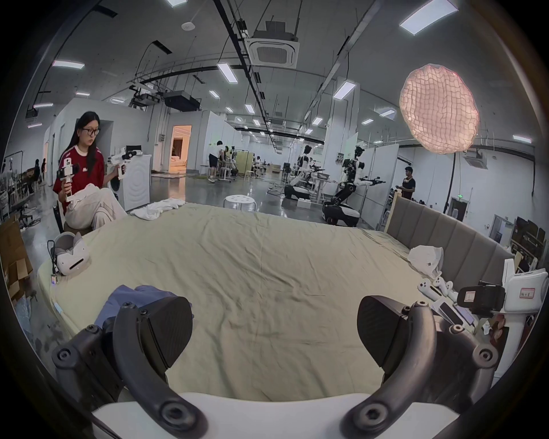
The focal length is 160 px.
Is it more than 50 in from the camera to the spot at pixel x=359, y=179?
Yes
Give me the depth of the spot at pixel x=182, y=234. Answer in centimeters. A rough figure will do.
It's roughly 70 cm from the lens.
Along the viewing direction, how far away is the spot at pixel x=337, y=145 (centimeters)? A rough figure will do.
The camera is 550 cm from the spot at pixel x=337, y=145.
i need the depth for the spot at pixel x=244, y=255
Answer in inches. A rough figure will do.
It's roughly 25 in from the lens.
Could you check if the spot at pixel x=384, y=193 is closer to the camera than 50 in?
No
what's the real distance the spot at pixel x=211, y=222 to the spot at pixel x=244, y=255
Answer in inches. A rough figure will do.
approx 15 in
